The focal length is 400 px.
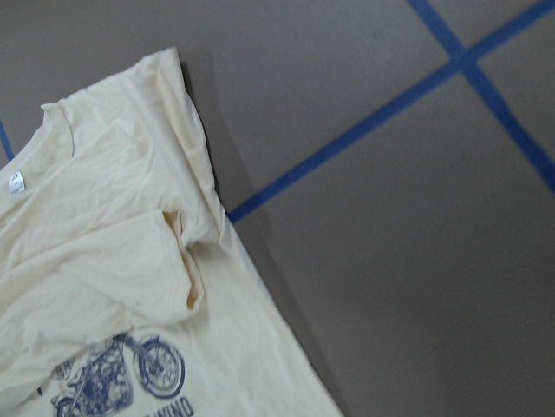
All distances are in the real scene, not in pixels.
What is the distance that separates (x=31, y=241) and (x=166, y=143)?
20.5 centimetres

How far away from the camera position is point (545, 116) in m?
0.25

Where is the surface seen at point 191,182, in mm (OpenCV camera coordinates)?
(-70, -20, 324)

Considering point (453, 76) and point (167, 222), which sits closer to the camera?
point (453, 76)

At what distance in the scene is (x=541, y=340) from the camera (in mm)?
241

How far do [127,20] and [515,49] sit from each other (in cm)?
33.4

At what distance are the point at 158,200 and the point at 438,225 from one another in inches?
9.02

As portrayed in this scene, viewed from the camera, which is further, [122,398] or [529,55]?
[122,398]

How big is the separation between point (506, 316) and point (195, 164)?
9.84 inches

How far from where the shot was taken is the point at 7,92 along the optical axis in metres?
0.45

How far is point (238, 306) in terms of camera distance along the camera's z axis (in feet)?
1.05

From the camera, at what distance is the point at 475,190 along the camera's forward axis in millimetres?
259

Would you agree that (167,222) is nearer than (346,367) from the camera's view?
No

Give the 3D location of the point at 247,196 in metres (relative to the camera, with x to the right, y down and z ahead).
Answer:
(-0.024, -0.008, 0.324)

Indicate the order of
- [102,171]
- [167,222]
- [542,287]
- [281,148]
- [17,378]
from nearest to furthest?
[542,287] → [281,148] → [167,222] → [102,171] → [17,378]

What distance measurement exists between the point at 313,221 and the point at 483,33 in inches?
6.69

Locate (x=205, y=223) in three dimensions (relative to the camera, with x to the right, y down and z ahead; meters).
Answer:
(-0.057, 0.013, 0.315)

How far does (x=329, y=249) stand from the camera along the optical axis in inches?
11.63

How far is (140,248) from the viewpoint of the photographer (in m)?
0.36

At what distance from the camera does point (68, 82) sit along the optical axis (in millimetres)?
412

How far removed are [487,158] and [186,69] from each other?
9.99 inches

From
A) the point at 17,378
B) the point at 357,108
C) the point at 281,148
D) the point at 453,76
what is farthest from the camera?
the point at 17,378

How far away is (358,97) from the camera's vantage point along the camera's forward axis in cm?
29.3
